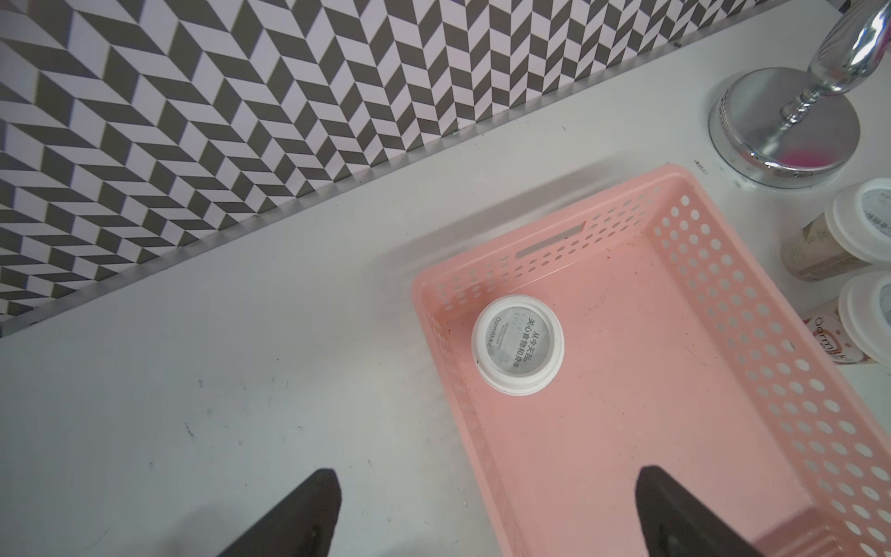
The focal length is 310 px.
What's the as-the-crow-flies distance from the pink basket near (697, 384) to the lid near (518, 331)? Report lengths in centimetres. Straight line: 18.8 centimetres.
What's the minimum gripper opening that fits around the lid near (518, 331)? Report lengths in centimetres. Around 6.9 centimetres across.
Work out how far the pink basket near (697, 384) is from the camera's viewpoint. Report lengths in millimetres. The camera is 292 millimetres from the pink basket near (697, 384).
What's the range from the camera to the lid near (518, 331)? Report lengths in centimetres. That's 24.3 centimetres.
